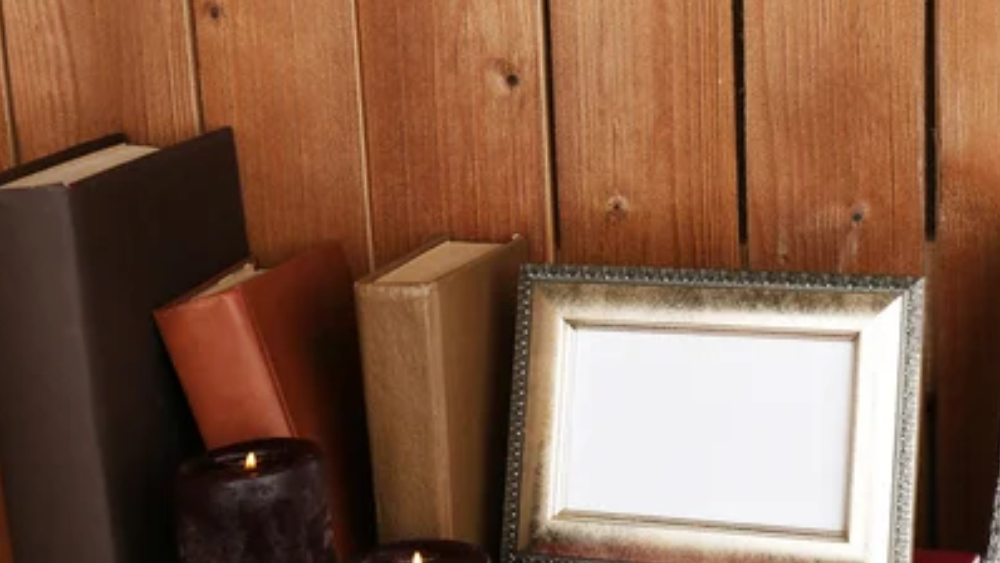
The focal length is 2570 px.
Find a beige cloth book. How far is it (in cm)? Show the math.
Location: (440, 388)
Endpoints: (433, 536), (445, 242)
Size in the image = sqrt((445 - 433)**2 + (536 - 242)**2) = 294 px
Physical size ~ 14.1 cm
Depth = focal length * physical size / size in the image = 2570 * 14.1 / 294 = 123.3 cm
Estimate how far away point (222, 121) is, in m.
1.343
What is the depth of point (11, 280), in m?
1.144
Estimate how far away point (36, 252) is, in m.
1.142
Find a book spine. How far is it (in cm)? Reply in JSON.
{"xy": [51, 468], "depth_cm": 115.7}
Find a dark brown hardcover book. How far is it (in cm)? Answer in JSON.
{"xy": [99, 418], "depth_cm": 115.9}
